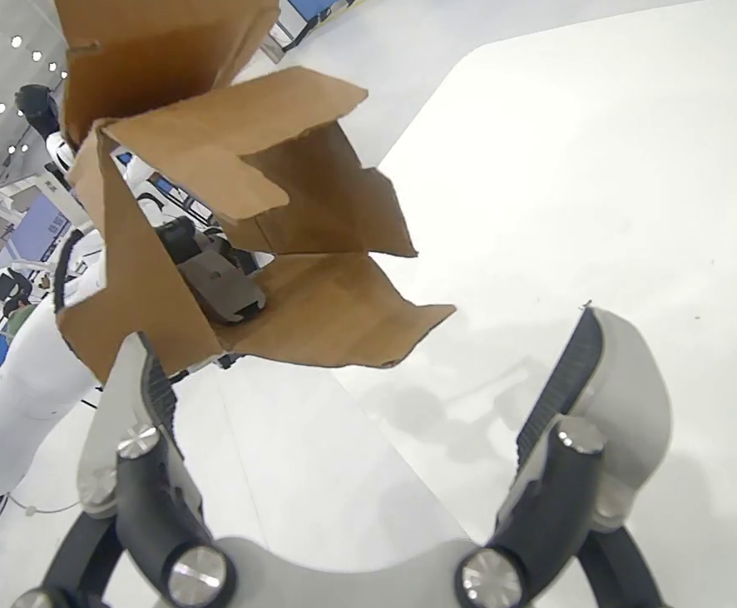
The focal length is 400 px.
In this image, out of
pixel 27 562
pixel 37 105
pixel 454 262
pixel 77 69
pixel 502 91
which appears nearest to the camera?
pixel 77 69

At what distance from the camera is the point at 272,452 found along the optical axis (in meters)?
1.389

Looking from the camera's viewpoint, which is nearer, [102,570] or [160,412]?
[102,570]

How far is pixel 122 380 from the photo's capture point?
0.096m

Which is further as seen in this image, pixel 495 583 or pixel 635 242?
pixel 635 242

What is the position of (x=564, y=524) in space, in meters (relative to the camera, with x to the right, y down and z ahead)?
(0.031, 0.035, 0.064)

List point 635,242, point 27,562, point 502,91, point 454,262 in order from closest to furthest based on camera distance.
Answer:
point 635,242 → point 454,262 → point 502,91 → point 27,562

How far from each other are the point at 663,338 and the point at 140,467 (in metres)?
0.345

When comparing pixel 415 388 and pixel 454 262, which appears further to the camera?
pixel 454 262

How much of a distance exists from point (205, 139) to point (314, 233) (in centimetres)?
8.2

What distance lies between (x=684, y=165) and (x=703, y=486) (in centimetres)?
27.0

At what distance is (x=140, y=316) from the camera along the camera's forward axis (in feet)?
0.438

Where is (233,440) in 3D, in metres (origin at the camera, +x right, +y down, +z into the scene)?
(-0.531, 0.553, 1.575)

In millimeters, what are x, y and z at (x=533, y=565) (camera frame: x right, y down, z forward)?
(26, 40, 61)

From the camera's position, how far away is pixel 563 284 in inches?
14.79

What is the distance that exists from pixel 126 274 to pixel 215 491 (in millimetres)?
1627

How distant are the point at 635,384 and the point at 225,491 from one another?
5.375ft

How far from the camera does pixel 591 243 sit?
38.0cm

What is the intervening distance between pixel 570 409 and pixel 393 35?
3966 millimetres

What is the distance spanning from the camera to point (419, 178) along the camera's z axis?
0.622 meters

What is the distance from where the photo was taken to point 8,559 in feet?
9.184

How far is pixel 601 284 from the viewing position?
0.353 metres

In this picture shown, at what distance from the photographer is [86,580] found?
0.067 meters
